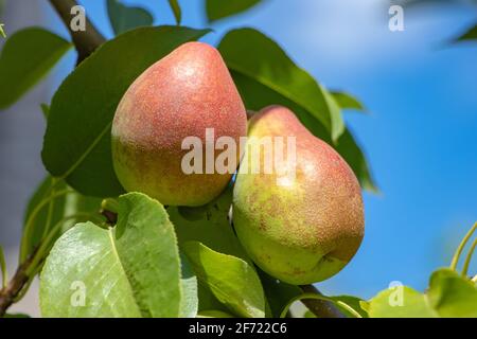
[INFO] the pear at (295, 201) grasp width: 5.7 cm.
[INFO] the green leaf at (99, 107) observed depth: 55.5 cm.
[INFO] the sunlit leaf at (116, 266) camera distance: 47.4 cm.
[INFO] breadth of the red pear at (172, 121): 5.7 cm.
